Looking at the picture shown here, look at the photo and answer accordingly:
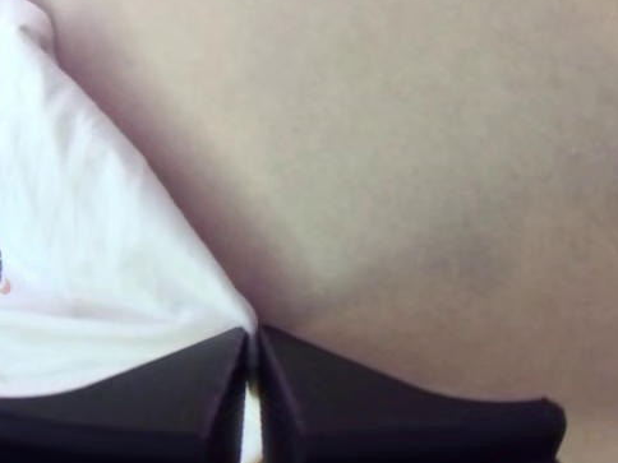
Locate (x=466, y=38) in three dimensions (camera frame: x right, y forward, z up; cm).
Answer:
(3.8, 9.1, 4.4)

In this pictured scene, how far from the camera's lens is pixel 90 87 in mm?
156

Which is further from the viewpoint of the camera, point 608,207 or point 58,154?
point 58,154

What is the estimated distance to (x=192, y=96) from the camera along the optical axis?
0.129 meters

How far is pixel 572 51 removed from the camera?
3.12 inches

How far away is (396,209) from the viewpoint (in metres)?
0.101

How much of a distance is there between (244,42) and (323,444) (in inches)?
4.43

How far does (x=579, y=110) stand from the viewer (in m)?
0.080

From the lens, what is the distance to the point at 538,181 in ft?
0.281

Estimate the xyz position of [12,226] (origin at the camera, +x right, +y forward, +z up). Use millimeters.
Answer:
(-124, 155, 2)

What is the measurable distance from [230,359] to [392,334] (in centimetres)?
4.4

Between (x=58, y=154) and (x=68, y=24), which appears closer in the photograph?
(x=58, y=154)

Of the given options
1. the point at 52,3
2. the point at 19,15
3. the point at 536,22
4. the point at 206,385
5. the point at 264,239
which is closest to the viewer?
the point at 206,385

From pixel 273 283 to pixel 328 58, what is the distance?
62mm

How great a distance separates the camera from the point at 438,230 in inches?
3.82

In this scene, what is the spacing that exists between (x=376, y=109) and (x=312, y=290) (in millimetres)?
48

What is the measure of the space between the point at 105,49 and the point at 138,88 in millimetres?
32

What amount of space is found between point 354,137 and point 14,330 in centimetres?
16.9

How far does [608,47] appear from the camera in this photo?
0.075 meters

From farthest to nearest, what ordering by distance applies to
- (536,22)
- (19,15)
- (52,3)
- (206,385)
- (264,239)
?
(52,3)
(19,15)
(264,239)
(536,22)
(206,385)

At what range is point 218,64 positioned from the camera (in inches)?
4.89

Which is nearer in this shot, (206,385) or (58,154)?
(206,385)

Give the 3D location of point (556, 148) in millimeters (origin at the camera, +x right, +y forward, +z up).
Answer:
(54, 83, 17)
